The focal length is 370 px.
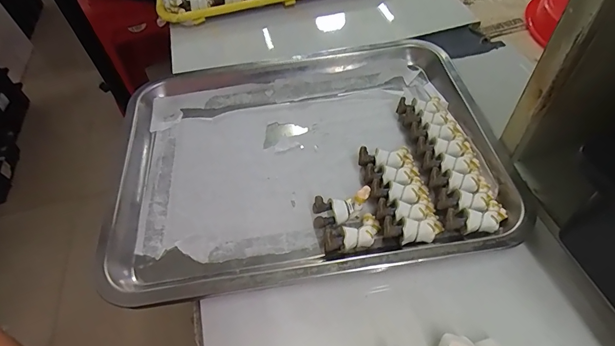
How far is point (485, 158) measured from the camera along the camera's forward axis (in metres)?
0.333

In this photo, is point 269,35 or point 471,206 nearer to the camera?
point 471,206

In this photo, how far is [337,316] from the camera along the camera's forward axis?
273 millimetres

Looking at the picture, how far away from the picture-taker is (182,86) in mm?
416

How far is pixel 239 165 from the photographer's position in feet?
1.163

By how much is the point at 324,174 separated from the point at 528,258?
177 mm

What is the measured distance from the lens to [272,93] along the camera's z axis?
417 millimetres

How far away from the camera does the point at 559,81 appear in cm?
25.8

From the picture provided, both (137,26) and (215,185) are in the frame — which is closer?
(215,185)

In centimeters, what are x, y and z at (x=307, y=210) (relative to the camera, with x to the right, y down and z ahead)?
(0.0, 3.3, 32.3)

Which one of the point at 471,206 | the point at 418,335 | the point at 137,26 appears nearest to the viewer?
the point at 418,335

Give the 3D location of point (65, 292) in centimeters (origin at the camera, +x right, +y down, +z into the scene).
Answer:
(-96.9, 47.8, 146.2)

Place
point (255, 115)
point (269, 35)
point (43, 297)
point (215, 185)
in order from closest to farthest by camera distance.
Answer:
1. point (215, 185)
2. point (255, 115)
3. point (269, 35)
4. point (43, 297)

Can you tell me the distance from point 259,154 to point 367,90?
144mm

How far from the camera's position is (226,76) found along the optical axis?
16.34 inches

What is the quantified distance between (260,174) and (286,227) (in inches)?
2.44

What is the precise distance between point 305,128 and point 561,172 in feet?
0.759

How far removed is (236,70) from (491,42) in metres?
0.309

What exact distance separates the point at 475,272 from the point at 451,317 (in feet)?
0.140

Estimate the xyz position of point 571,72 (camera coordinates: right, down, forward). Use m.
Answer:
(0.179, -0.068, 0.253)

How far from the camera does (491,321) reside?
0.886 feet

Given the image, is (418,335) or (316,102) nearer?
(418,335)

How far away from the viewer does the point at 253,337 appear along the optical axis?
271 mm
